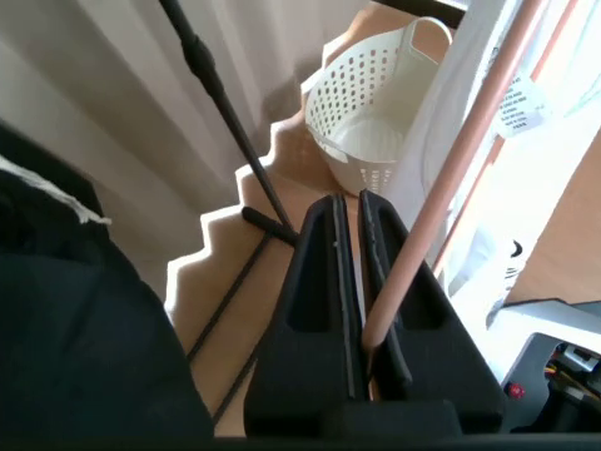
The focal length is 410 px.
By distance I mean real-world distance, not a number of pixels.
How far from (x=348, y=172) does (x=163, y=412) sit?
83.4cm

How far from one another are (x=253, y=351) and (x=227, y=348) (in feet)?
0.29

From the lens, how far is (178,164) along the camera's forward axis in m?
1.06

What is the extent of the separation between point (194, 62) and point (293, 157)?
900 millimetres

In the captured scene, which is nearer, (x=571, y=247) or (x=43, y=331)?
(x=43, y=331)

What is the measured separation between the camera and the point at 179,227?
121.2 centimetres

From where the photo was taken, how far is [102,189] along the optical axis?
2.896 ft

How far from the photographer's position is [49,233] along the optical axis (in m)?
0.43

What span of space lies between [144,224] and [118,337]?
2.323 ft

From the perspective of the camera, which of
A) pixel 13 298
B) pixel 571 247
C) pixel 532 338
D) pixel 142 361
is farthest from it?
pixel 571 247

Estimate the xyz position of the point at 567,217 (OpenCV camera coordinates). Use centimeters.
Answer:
(80.8, -2.5, 118.4)

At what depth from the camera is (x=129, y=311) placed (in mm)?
440

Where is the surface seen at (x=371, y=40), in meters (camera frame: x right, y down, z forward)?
(0.193, -0.501, 1.090)

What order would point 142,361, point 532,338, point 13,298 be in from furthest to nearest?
1. point 532,338
2. point 142,361
3. point 13,298

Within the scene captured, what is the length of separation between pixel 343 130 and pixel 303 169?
19.3cm

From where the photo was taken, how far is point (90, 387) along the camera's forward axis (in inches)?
13.46

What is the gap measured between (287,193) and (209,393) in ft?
2.18

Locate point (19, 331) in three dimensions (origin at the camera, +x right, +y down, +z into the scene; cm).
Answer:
(-20.1, 7.6, 30.0)

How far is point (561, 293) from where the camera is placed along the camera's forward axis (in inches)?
43.76

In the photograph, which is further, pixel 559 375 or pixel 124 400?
pixel 559 375

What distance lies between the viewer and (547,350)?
2.851ft

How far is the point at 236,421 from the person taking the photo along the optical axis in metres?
1.14

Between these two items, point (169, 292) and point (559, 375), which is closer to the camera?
point (559, 375)
